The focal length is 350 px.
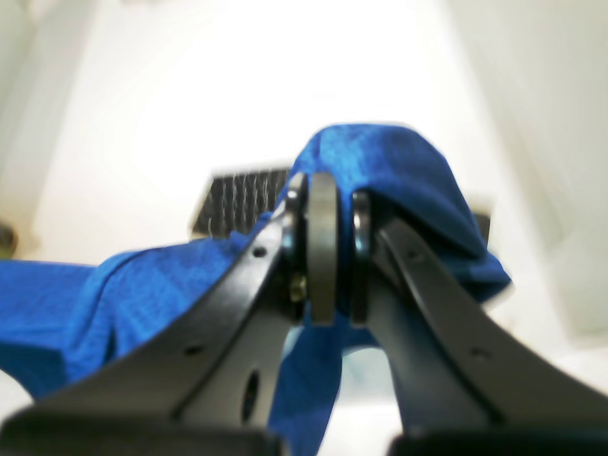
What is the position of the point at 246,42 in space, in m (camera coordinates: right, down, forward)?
(-0.119, -0.388, 0.739)

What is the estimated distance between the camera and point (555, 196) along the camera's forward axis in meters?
0.445

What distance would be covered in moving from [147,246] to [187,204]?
0.303ft

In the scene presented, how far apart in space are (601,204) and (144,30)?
954 millimetres

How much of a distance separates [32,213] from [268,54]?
21.02 inches

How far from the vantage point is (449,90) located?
0.573m

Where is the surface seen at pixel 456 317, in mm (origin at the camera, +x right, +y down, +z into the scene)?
(28, 17, 62)

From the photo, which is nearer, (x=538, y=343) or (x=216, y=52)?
(x=538, y=343)

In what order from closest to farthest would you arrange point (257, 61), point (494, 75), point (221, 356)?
point (221, 356), point (494, 75), point (257, 61)

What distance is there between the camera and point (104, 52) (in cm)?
83.0

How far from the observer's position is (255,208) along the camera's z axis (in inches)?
21.50

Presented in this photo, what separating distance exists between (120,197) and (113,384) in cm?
67.2

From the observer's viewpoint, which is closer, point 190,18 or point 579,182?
point 579,182

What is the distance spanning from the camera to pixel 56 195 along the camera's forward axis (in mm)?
686

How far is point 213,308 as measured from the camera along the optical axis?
70 millimetres

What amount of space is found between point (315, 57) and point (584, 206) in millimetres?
524

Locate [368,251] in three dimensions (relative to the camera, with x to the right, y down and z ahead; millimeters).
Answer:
(17, 6, 91)

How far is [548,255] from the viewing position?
0.441m

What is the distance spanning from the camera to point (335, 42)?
0.675 m

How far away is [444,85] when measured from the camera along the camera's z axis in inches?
22.75

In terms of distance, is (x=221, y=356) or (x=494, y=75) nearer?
(x=221, y=356)

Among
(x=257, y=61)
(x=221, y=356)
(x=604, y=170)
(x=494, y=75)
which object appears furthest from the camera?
(x=257, y=61)

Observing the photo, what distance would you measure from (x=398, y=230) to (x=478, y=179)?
0.481 meters
